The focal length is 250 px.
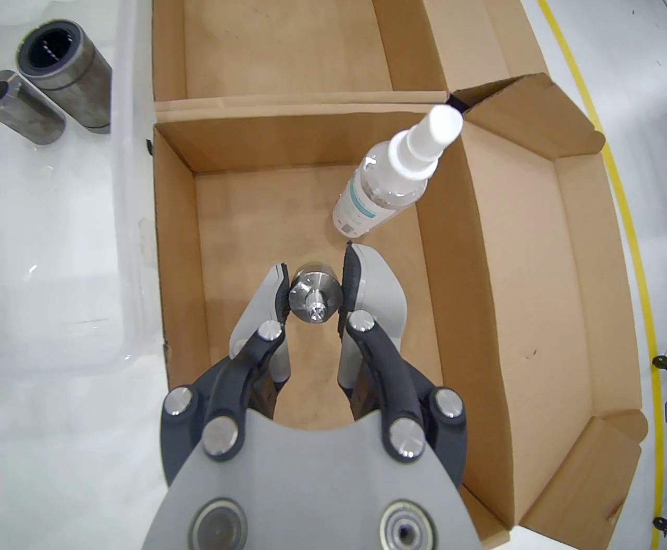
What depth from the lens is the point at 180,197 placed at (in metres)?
0.184

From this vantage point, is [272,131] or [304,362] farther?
[304,362]

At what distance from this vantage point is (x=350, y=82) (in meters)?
0.248

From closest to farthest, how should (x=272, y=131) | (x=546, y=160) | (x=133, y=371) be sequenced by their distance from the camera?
(x=272, y=131) < (x=133, y=371) < (x=546, y=160)

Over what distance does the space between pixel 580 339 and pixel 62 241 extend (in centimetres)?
53.0

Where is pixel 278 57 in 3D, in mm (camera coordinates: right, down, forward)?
(-47, -209, 240)

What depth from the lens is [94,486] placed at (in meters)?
0.190

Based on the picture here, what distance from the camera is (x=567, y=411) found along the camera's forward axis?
0.219m

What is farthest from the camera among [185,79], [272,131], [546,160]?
[546,160]

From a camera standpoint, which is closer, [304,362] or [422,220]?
[304,362]

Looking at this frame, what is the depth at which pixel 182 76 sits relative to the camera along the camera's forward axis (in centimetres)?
21.7

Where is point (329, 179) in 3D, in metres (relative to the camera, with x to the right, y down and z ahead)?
(0.003, -0.081, 0.236)

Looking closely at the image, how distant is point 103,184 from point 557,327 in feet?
1.446

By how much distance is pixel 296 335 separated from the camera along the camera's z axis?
21.9 centimetres

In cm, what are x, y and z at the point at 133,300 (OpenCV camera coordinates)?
(-9.4, 1.7, 11.9)

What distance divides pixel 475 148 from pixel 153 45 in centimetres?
24.4

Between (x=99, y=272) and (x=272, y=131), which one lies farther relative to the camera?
(x=99, y=272)

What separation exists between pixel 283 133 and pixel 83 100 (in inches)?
6.12

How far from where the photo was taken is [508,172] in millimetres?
213

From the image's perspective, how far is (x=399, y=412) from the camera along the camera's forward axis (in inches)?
2.43

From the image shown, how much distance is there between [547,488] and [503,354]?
137 mm

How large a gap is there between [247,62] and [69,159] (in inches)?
7.40

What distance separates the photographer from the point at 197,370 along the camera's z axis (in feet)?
0.590
